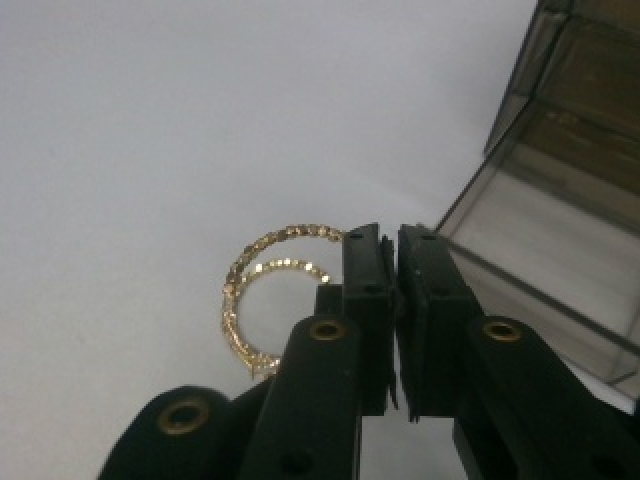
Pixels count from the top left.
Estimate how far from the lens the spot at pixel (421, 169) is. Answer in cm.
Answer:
The spot at pixel (421, 169) sits about 19.6 centimetres away.
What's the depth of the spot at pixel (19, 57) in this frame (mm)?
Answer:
Roughly 260 millimetres from the viewpoint.
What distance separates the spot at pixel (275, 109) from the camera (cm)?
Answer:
22.4 centimetres, roughly.
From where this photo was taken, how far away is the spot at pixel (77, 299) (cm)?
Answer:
Close to 17.1 centimetres.
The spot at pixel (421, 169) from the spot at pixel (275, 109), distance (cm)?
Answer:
Just about 8.2 centimetres.
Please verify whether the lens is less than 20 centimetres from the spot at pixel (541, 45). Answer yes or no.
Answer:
yes
